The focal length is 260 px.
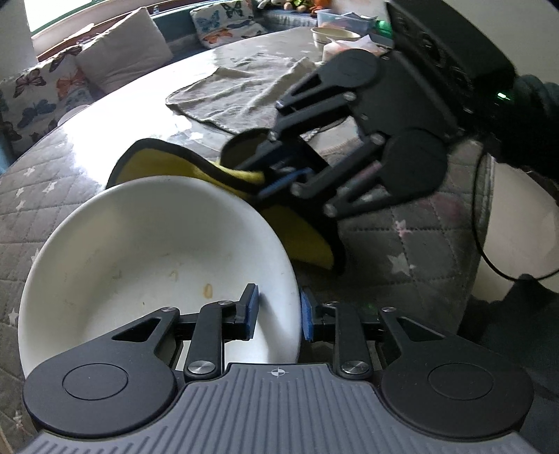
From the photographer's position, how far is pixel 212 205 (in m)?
0.183

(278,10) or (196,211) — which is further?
(278,10)

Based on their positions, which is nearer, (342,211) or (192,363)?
(192,363)

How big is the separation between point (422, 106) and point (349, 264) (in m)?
0.132

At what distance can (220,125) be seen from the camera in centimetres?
32.3

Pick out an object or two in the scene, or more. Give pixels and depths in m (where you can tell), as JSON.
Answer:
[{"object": "quilted counter", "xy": [401, 244], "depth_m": 0.215}, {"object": "yellow cloth", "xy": [307, 240], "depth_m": 0.191}, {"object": "white bowl", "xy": [157, 265], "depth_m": 0.189}, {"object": "grey towel", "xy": [244, 94], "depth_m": 0.381}, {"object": "small bowl", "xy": [333, 35]}]

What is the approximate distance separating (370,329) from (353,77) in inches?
6.35

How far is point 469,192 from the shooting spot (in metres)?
0.258

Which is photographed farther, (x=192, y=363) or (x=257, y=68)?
(x=257, y=68)

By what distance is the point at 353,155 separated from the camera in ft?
0.493

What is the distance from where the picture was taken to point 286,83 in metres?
0.402

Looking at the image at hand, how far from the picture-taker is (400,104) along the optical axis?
142mm

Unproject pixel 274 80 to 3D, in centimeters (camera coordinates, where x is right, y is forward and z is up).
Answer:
(-0.8, 41.2, 26.6)

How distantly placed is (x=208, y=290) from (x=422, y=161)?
166mm

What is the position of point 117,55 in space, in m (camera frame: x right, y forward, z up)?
(-0.984, 1.095, 1.062)

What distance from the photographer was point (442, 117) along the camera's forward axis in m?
0.127

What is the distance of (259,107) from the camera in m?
0.353

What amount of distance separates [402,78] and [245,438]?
19.8 centimetres
